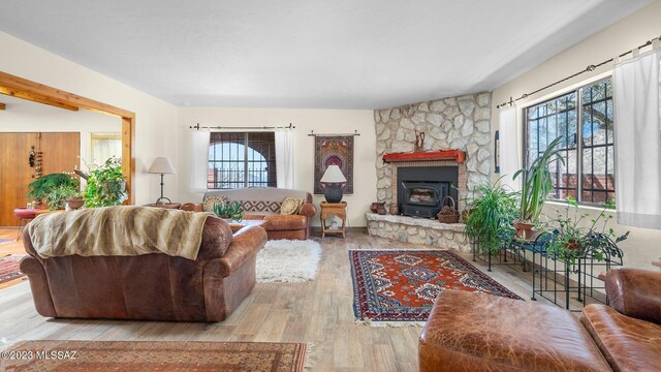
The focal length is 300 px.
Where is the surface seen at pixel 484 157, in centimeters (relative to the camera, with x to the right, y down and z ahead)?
(244, -45, 471)

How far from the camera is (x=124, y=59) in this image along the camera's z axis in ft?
11.6

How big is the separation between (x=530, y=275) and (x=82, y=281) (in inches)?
170

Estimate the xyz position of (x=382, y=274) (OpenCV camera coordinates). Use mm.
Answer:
(586, 992, 3350)

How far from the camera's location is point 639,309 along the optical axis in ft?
4.67

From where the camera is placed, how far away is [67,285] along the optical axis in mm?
2197

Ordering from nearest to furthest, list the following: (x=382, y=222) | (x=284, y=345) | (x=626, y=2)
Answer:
(x=284, y=345)
(x=626, y=2)
(x=382, y=222)

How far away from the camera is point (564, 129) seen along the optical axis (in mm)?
3424

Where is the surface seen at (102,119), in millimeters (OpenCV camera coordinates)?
(-4539, -1328, 5945)

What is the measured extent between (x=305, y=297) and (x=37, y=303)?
204 cm

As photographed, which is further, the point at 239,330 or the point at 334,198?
the point at 334,198

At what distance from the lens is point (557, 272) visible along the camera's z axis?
3.32 metres

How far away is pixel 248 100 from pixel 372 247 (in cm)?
339

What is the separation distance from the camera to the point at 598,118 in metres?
2.96

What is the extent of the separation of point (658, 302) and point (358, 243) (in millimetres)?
3772

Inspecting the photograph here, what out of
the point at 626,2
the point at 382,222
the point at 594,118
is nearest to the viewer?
the point at 626,2

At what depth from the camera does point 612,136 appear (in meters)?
2.74

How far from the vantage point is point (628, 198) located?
2.38 meters

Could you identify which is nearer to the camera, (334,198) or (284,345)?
(284,345)

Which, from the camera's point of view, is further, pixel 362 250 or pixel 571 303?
pixel 362 250

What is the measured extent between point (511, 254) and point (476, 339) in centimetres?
359

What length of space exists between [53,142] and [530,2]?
8.05m

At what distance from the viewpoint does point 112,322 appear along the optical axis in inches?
87.9
